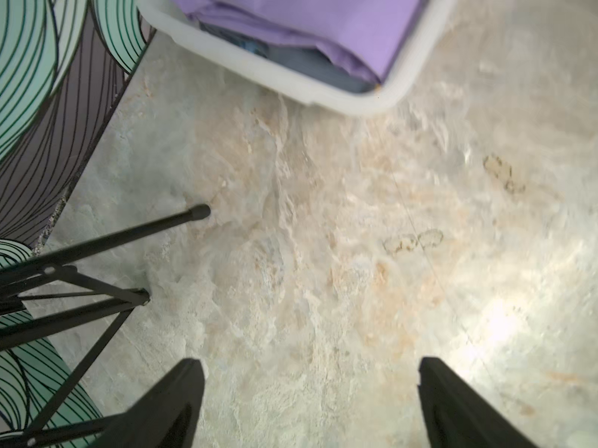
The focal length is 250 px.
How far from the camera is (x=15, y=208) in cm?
40.2

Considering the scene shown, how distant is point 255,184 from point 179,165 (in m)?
0.12

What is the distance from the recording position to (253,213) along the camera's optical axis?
0.32m

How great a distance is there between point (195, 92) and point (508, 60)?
361 millimetres

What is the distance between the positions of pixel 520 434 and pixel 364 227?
22.5 centimetres

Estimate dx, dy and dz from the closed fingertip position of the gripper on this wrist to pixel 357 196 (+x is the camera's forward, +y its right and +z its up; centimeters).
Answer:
(18.5, 6.1, 8.0)

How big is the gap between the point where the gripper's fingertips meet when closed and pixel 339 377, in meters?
0.22

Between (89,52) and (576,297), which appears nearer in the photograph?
(576,297)

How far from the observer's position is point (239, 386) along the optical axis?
1.064 feet

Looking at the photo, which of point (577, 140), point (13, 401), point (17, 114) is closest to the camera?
point (577, 140)

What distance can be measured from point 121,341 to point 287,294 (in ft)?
0.91

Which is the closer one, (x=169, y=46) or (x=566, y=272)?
(x=566, y=272)

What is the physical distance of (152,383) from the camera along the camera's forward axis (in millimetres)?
369

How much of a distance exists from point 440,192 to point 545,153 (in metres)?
0.10

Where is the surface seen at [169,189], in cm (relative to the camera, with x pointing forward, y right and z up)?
(36.0, -18.0, 4.6)

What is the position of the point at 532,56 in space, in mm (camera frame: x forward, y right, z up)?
(228, 221, 149)

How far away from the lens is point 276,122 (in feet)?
1.01

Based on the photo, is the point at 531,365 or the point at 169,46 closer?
the point at 531,365

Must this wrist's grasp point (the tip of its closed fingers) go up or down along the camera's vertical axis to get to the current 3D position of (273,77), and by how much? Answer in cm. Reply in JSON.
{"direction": "up", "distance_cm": 15.7}

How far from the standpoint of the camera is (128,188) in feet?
1.26

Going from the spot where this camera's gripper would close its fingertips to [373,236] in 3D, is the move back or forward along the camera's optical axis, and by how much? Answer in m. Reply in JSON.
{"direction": "forward", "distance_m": 0.179}

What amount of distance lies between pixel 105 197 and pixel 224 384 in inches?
12.39

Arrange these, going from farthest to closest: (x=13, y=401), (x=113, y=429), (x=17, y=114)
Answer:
(x=13, y=401) → (x=17, y=114) → (x=113, y=429)

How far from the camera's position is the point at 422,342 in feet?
0.84

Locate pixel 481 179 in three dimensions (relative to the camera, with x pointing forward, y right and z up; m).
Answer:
(0.242, 0.182, 0.042)

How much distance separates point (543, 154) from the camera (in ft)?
0.74

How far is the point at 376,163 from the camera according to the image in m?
0.27
